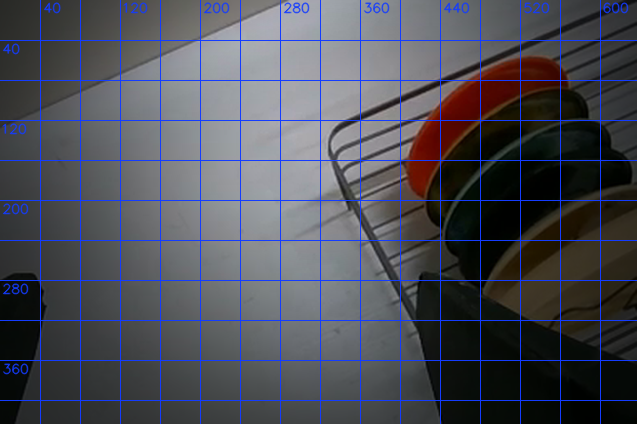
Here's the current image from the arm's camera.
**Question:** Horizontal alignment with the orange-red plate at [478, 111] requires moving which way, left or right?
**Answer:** right

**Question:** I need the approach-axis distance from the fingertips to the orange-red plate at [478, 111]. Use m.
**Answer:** 0.285 metres

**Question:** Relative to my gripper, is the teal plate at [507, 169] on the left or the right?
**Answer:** right

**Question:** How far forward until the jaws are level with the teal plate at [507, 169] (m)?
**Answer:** 0.235 metres

